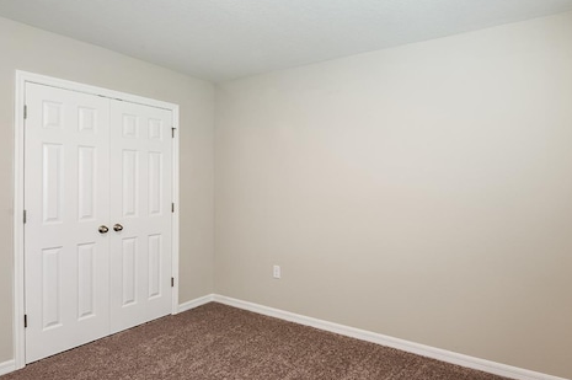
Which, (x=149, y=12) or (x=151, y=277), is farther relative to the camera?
(x=151, y=277)

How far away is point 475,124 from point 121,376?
10.1 ft

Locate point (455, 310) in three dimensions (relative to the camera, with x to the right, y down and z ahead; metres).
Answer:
(1.28, 0.91, 2.62)

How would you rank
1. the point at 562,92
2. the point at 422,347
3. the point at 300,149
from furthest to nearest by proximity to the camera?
1. the point at 300,149
2. the point at 422,347
3. the point at 562,92

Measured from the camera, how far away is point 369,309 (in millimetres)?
3052

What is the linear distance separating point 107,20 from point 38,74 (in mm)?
709

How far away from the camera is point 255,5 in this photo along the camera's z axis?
92.0 inches

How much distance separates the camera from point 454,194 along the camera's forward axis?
2.62 m

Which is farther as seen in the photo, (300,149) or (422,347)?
(300,149)

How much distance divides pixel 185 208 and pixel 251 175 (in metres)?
0.79

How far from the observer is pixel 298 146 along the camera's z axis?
3.50 meters

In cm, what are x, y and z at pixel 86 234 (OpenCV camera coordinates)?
(-166, 37, 312)

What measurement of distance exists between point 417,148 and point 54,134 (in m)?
2.83

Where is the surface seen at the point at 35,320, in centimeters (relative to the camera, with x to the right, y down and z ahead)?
(-187, 98, 280)

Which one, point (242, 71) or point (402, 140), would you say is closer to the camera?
point (402, 140)

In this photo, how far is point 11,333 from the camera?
2.69m

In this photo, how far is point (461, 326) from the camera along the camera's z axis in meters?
2.59

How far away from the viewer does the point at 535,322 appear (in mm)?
2309

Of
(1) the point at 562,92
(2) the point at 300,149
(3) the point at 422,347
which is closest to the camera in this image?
(1) the point at 562,92

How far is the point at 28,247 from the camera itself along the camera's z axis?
279 cm

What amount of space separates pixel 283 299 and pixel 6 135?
2.62m

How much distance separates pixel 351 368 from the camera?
8.49ft

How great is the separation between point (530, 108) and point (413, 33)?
98 cm
